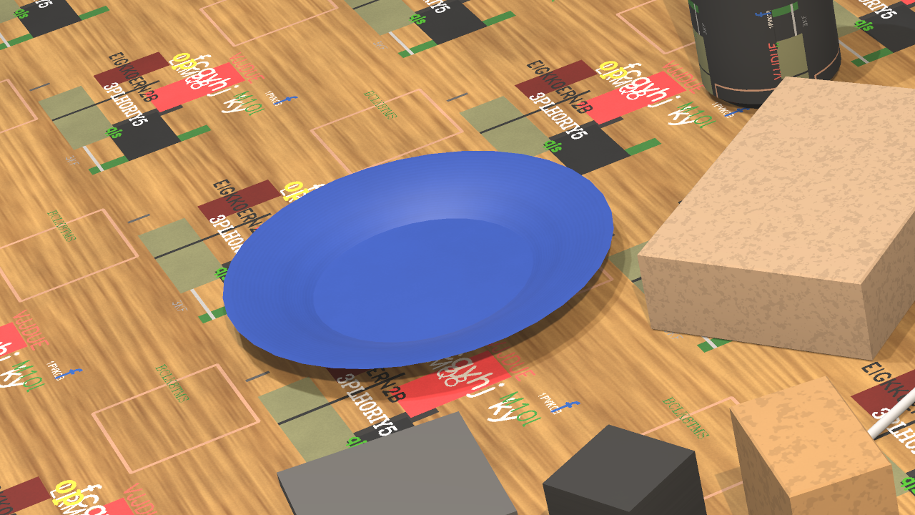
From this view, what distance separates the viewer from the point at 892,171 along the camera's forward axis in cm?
134.0

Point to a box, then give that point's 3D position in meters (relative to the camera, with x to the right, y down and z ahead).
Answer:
(797,227), at (0.139, -0.012, 1.318)

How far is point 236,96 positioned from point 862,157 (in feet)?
1.218

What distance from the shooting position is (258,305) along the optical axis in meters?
1.396

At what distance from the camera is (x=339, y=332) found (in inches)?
54.43

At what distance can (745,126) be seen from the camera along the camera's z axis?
54.92 inches

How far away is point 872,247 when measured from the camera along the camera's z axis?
129.4 centimetres

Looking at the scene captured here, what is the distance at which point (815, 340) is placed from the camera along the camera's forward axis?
1.302m

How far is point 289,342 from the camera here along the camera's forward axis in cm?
136.5

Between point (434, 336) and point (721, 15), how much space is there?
0.701 feet

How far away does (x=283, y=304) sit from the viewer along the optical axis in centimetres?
139.9

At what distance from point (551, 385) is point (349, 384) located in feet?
0.294

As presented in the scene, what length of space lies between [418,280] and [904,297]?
0.220 metres

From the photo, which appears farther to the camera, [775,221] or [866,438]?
[775,221]

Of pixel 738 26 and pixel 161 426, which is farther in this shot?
pixel 738 26

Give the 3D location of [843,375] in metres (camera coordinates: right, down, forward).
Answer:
(0.155, 0.047, 1.290)

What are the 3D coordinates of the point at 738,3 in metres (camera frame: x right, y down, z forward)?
(0.127, -0.114, 1.450)

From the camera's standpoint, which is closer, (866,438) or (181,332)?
(866,438)
